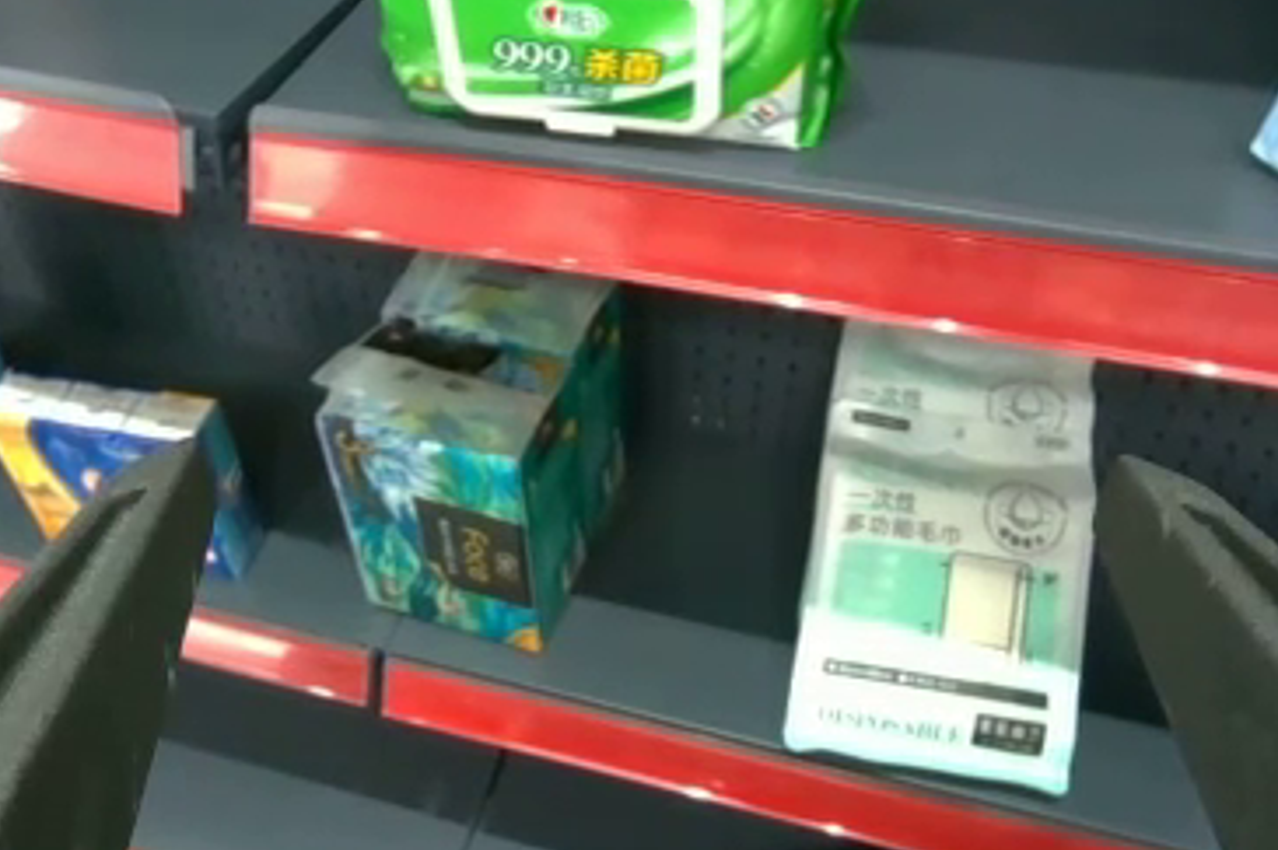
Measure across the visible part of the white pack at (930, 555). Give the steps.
Physical size ~ 16.7 cm
Edges: (812, 539), (1086, 578)
Size in pixels = sqrt((1086 - 812)**2 + (578 - 539)**2) = 277 px
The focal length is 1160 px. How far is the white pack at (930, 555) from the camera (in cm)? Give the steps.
Depth = focal length * physical size / size in pixels = 1160 * 16.7 / 277 = 69.9 cm
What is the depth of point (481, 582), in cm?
72.6
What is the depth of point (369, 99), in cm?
49.3
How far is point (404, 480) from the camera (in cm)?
67.8
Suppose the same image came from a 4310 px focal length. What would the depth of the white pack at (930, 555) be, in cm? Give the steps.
Depth = focal length * physical size / size in pixels = 4310 * 16.7 / 277 = 259.8 cm
